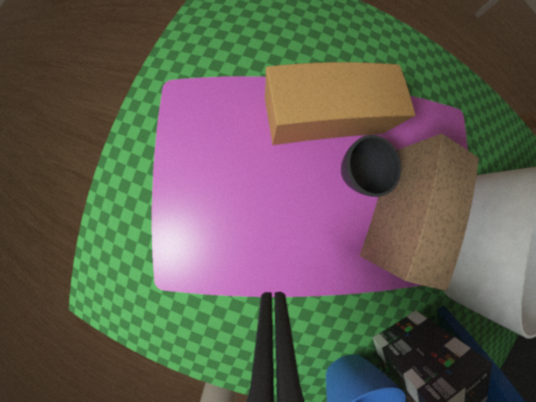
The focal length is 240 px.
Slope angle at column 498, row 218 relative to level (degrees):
90
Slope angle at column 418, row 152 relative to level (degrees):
90
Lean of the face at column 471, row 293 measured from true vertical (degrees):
1
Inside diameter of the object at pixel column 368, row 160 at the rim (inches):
2
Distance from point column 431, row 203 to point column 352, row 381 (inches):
7
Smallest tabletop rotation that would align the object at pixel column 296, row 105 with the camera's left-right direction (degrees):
9
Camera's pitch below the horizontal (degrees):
88
